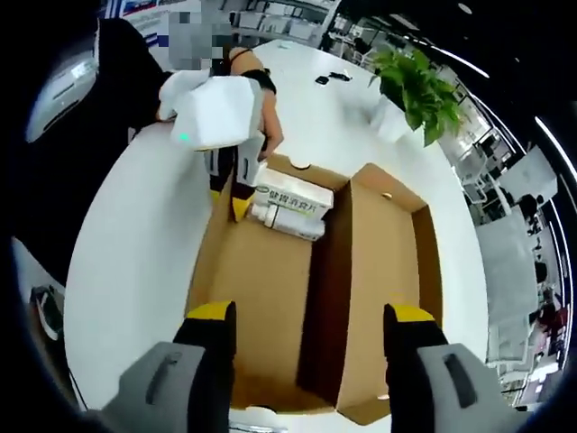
Question: i need the depth for point (286, 273)
a: 3.8 inches
b: 6.2 inches
c: 2.3 inches
d: 10.3 inches
Answer: d: 10.3 inches

Question: Is point (370, 96) or is point (168, 250) the farther one from the camera?
a: point (168, 250)
b: point (370, 96)
Answer: b: point (370, 96)

Question: When you look at this photo, can you tell me which of the two, point (266, 220) or point (253, 345), is positioned farther away from the camera that took it?
a: point (266, 220)
b: point (253, 345)
Answer: a: point (266, 220)

Question: Quick one: depth of point (431, 297)?
a: 8.7 inches
b: 5.8 inches
Answer: a: 8.7 inches

Question: Please report the distance between the lens and point (152, 200).
a: 42.0 inches
b: 9.3 inches
c: 4.4 inches
d: 19.8 inches
Answer: b: 9.3 inches

Question: Using depth, how far is point (431, 297) from point (152, 200)?
a: 18.2 inches
b: 29.3 inches
c: 75.5 inches
d: 47.0 inches
Answer: a: 18.2 inches

